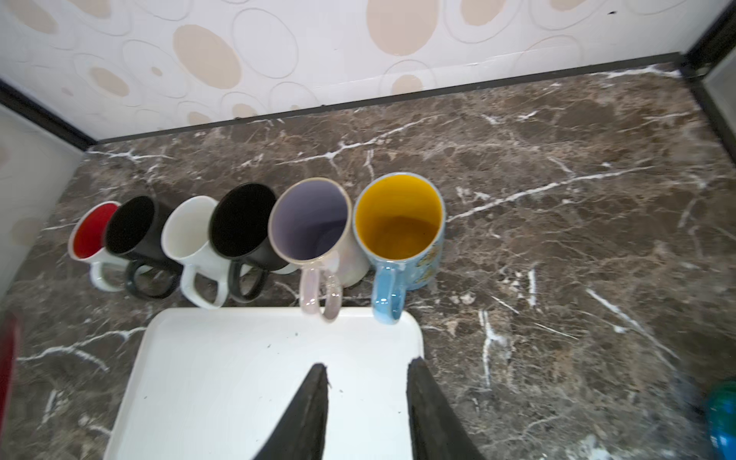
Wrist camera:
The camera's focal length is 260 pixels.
Which vertical line of a 3x3 composition grid lies farther from the white mug seen at (x=189, y=229): right or left? -> right
Suppose the picture is mirrored left-to-right. Is the white mug seen at (x=189, y=229) then to the left or right of the lavender mug seen at (x=311, y=219)? -> right
